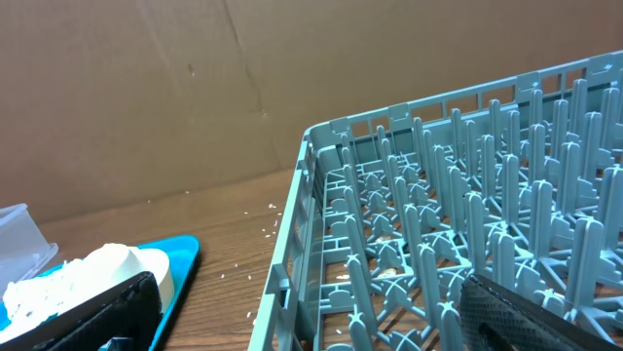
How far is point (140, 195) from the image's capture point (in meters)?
0.710

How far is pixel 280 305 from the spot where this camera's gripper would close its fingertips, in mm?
143

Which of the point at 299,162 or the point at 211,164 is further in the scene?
the point at 211,164

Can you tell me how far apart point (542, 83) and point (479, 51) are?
0.109 meters

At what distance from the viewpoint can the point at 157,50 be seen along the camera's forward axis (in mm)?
556

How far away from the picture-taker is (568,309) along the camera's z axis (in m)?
0.228

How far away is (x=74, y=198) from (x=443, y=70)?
0.834 m

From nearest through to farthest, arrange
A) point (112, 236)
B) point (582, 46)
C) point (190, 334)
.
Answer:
point (190, 334) < point (582, 46) < point (112, 236)

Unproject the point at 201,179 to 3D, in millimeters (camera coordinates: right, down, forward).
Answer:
(-229, 12, 677)

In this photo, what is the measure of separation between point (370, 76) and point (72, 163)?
25.78 inches

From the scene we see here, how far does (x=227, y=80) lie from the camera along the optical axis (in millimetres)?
574

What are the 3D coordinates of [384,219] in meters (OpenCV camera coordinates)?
(0.085, 0.052, 0.358)

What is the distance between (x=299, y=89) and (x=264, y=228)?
0.855 ft

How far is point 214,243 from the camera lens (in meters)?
0.475

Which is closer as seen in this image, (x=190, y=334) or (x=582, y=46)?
(x=190, y=334)

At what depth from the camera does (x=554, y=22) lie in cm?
49.9

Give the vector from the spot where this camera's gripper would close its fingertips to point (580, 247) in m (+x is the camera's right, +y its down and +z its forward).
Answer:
(0.181, 0.014, 0.113)

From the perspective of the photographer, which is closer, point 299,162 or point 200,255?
point 299,162

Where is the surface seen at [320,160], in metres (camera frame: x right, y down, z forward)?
(0.020, -0.023, 0.516)

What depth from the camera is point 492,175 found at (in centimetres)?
35.5

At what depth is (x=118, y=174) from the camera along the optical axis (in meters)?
0.687

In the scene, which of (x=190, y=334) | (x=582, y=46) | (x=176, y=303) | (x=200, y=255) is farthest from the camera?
(x=582, y=46)

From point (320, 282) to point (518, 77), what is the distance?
398 millimetres

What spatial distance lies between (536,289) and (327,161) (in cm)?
33.3

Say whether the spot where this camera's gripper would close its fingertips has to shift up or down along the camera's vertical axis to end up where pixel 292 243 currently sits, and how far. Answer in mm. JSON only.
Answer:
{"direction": "down", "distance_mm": 25}

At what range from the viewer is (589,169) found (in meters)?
0.349

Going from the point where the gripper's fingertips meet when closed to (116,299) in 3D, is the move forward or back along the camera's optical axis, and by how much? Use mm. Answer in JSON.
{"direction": "back", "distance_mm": 20}
